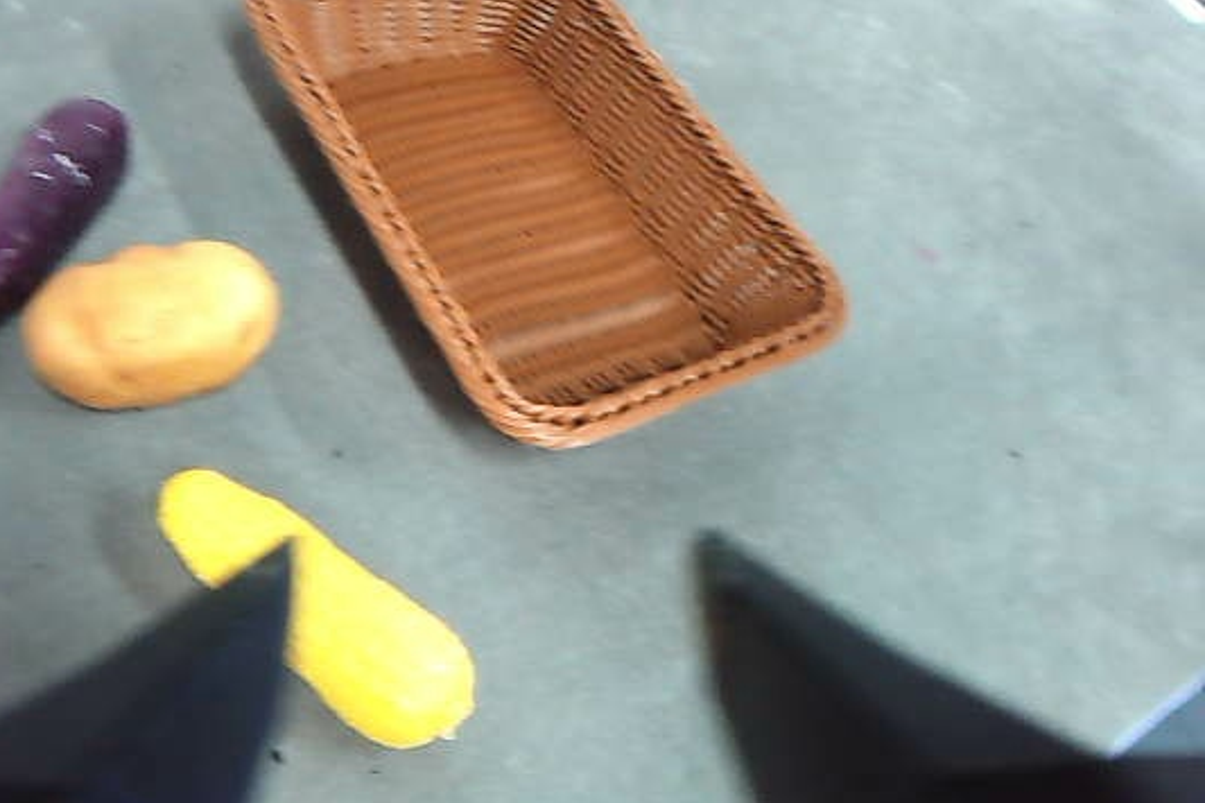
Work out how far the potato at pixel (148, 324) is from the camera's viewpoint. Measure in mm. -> approx. 381mm
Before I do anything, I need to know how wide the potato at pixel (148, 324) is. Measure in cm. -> approx. 6.1cm
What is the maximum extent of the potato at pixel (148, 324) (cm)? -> approx. 9.6cm
